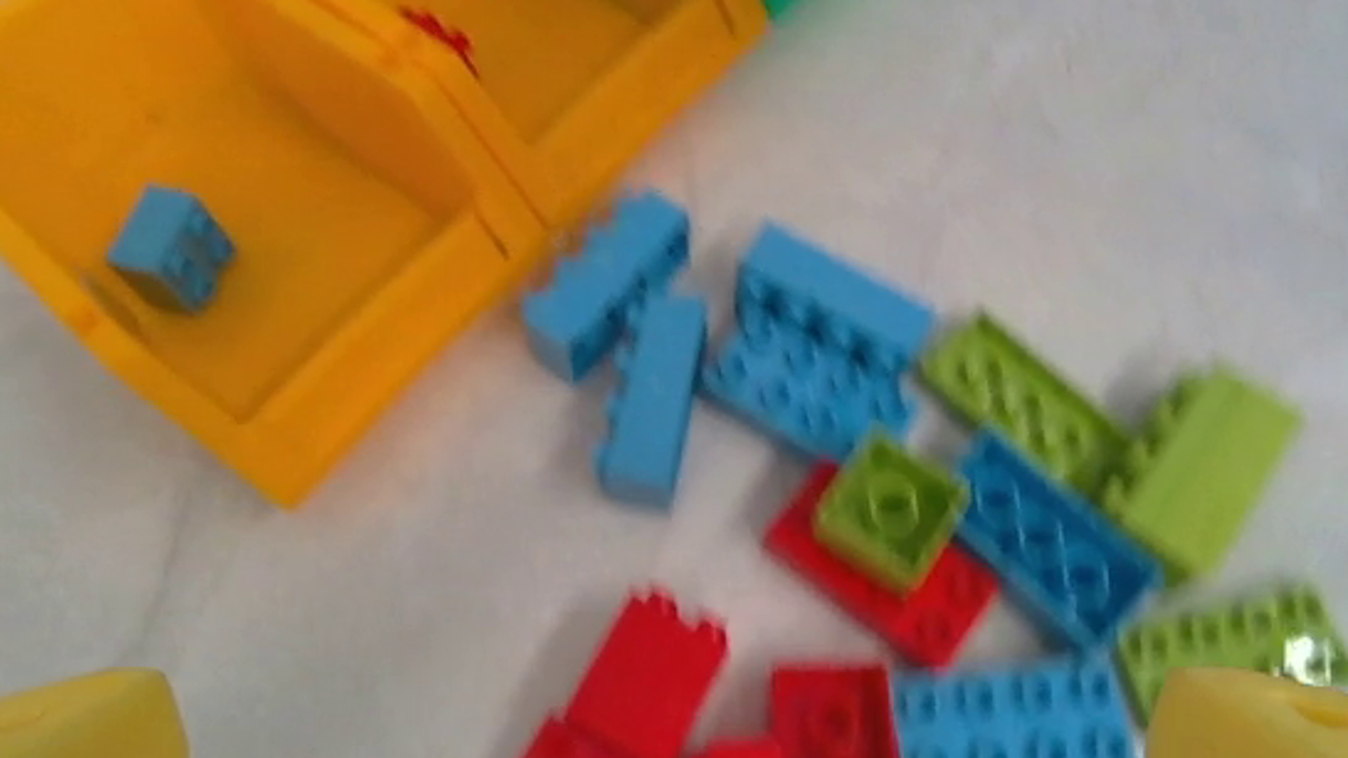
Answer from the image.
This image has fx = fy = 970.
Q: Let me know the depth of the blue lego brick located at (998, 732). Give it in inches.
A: around 10.3 inches
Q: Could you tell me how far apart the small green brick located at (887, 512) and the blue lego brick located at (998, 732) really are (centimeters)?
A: around 6.6 centimeters
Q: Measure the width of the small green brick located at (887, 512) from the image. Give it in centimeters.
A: around 3.4 centimeters
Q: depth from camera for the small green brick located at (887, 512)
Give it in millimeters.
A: around 272 millimeters
